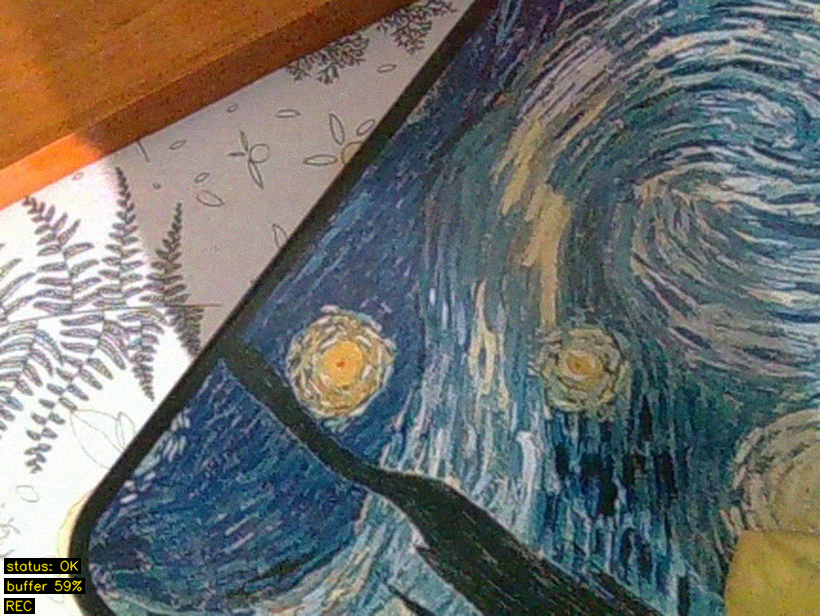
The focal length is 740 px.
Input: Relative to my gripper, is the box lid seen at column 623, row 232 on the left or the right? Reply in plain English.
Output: I'm going with right.
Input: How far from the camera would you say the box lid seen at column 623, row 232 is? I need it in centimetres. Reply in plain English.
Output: The camera is 10.7 cm from the box lid seen at column 623, row 232.
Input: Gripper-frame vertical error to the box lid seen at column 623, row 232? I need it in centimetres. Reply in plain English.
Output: Estimate: 3.5 cm up.
